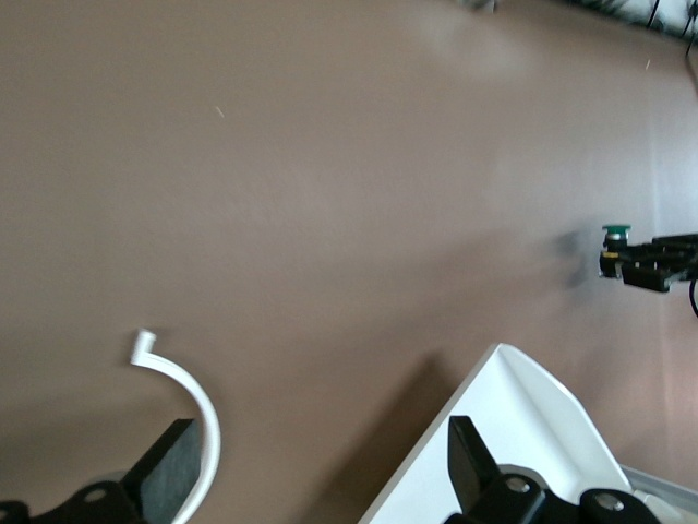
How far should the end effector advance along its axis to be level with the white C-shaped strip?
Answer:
~0.163 m
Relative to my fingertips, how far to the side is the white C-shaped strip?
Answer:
Left 0.154 m
